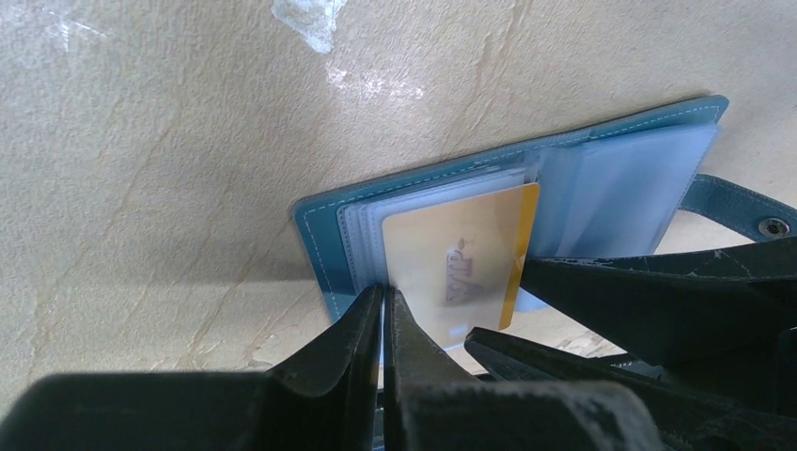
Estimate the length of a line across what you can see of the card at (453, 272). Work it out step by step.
Real size: about 5.2 cm
Edges: (394, 286), (524, 257)
Size in pixels = sqrt((524 - 394)^2 + (286 - 257)^2) = 133 px
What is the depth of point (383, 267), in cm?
13.8
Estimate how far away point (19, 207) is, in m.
0.094
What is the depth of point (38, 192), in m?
0.093
